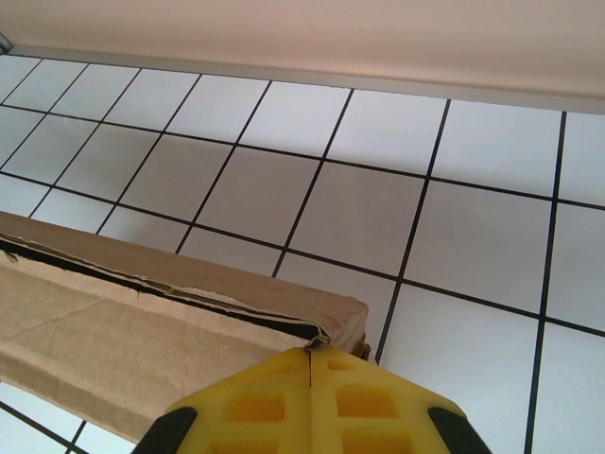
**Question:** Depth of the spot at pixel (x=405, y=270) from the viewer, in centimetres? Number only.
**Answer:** 29

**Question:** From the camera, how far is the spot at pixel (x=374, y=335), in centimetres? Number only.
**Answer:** 28

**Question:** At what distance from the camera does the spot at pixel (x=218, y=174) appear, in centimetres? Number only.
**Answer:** 38

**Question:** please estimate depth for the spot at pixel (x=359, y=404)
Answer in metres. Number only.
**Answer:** 0.07

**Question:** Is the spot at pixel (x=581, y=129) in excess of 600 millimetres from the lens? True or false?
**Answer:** False

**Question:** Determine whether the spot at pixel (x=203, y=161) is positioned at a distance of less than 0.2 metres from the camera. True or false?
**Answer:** False

